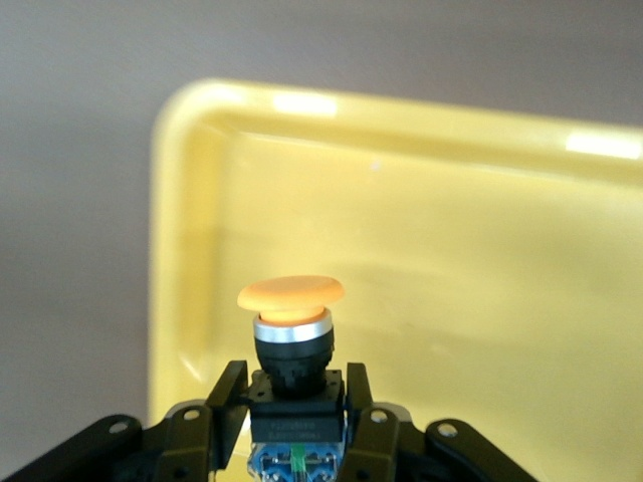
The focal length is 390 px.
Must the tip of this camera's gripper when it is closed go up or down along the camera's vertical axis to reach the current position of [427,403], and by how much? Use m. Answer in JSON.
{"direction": "down", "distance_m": 0.040}

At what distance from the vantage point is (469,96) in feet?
0.647

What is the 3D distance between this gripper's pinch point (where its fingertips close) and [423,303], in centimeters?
9.5

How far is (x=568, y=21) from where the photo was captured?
0.601ft

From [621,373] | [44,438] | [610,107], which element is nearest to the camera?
[610,107]

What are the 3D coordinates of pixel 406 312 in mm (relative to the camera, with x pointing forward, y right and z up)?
(229, 48, -41)

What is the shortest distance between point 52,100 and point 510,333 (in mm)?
305

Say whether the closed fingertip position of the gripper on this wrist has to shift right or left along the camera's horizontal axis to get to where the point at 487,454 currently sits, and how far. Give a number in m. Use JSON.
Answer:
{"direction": "right", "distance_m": 0.052}

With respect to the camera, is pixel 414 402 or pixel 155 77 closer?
pixel 155 77

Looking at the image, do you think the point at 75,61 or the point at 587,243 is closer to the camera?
the point at 587,243

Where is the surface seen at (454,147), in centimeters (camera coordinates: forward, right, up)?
(19.4, 6.5, 4.8)

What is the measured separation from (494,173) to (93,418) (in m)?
0.319

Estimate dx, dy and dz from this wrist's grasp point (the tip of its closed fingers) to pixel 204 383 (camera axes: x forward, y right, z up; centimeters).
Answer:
(9.3, -6.9, -3.4)

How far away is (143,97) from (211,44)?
0.051 meters

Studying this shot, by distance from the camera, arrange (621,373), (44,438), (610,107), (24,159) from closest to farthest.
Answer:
(610,107), (621,373), (24,159), (44,438)

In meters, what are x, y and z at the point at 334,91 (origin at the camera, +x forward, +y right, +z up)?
(0.207, 0.005, 0.080)

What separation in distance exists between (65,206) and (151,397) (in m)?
0.142

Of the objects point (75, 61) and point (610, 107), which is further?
point (75, 61)

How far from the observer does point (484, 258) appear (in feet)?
0.703

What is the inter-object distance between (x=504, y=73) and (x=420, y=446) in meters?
0.176

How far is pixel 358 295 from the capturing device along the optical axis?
0.756ft

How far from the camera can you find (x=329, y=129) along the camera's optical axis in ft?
0.658

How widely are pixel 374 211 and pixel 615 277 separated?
13.3 cm

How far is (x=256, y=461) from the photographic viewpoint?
0.137 m

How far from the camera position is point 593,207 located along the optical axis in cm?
19.9

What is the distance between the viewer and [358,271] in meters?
0.227

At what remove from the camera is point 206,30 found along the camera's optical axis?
21.0 centimetres
